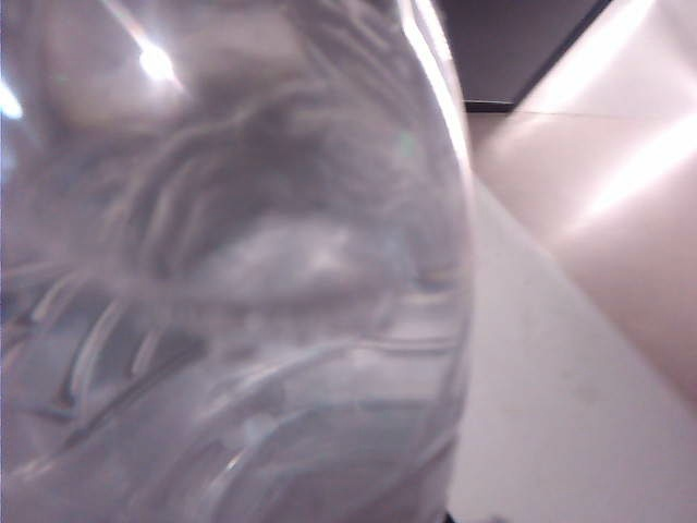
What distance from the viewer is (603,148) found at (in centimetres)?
261.0

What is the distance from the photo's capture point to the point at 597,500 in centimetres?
27.1

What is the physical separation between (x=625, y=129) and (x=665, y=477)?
121.69 inches

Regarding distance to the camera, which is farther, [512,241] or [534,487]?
[512,241]

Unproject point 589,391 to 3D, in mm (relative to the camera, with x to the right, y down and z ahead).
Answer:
(150, 84, 318)

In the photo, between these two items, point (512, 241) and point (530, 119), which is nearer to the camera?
point (512, 241)

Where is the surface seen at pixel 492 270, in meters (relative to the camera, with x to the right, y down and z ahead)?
(0.095, 0.007, 0.342)

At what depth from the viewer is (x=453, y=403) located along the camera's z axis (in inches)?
10.15

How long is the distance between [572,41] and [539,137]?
0.451 m

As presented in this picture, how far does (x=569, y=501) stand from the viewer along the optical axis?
0.862ft

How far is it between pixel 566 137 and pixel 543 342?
244.6 cm

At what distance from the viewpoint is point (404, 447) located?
0.229 meters

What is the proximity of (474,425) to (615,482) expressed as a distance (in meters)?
0.099

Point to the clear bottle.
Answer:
[241,274]

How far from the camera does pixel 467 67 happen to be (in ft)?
5.973

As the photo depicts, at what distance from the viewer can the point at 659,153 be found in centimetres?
293.6

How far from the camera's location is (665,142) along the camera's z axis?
3085 mm
